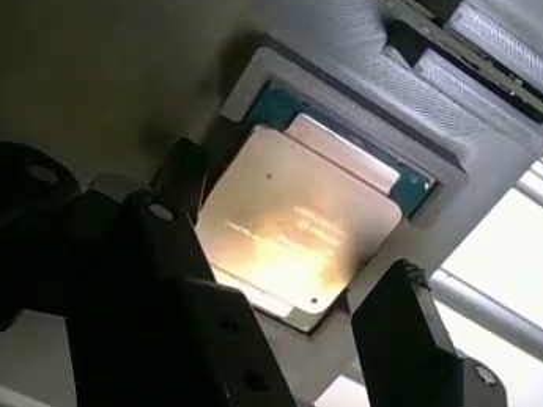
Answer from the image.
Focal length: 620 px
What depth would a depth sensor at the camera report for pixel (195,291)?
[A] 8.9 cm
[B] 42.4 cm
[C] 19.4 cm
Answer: [A]
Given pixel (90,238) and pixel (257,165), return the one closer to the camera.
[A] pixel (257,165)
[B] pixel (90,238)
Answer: [B]
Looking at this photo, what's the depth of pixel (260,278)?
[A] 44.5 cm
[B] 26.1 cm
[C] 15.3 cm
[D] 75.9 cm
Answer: [C]
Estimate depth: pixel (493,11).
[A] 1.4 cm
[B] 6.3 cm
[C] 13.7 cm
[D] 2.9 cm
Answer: [C]
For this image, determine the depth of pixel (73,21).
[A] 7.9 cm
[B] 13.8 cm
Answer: [B]
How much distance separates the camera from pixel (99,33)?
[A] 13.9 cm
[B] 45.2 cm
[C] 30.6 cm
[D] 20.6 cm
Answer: [A]
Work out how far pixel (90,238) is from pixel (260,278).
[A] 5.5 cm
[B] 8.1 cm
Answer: [A]
